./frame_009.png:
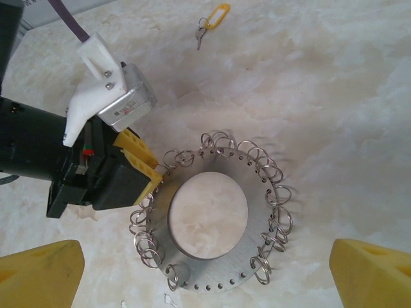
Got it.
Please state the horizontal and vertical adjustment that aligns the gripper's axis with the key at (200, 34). 0.6 centimeters left, then 7.4 centimeters up.
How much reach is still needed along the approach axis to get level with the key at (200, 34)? 33.8 centimeters.
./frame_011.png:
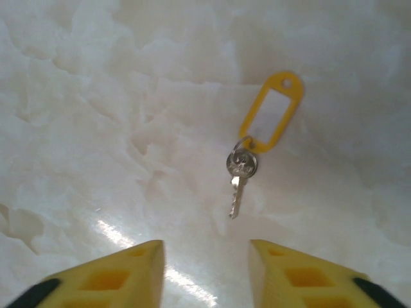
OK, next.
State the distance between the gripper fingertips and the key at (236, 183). 6.4 centimeters.
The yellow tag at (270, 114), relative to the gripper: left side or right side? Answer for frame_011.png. Right.
